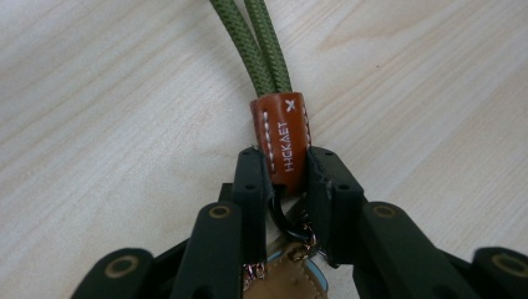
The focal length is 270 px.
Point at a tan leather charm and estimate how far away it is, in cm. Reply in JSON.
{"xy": [278, 109], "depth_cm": 8.4}
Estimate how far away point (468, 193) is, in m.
0.123
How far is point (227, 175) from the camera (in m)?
0.108
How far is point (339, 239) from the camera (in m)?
0.072
